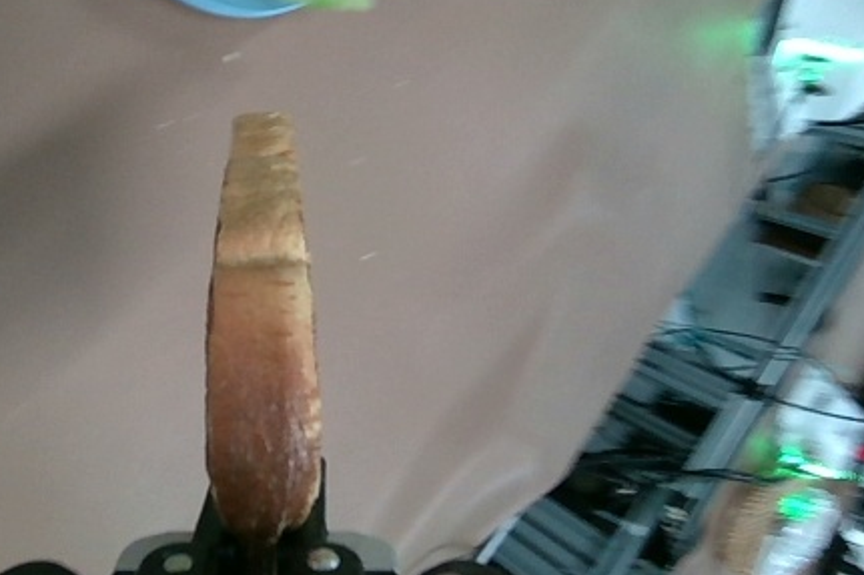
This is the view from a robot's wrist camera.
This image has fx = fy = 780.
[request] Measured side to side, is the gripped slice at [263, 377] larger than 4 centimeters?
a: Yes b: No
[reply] b
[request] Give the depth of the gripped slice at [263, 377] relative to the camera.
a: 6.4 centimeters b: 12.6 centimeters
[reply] b
